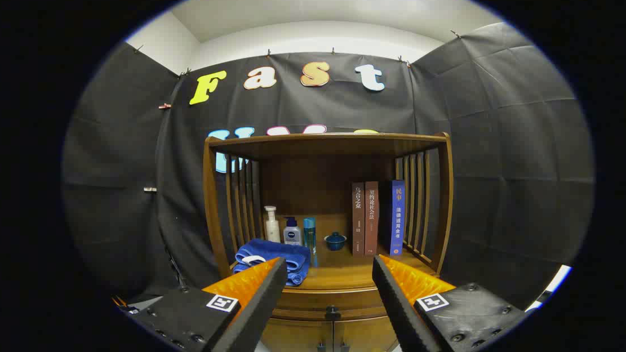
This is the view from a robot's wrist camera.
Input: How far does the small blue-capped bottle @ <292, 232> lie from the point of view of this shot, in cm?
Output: 61.7 centimetres.
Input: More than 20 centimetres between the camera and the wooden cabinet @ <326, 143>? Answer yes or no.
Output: Yes.
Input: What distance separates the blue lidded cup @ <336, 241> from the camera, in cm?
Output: 58.4 centimetres.
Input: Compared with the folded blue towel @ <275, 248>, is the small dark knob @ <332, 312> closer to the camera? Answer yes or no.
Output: Yes.
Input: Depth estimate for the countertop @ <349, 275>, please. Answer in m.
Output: 0.409 metres.
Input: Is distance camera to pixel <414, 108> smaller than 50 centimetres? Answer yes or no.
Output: No.
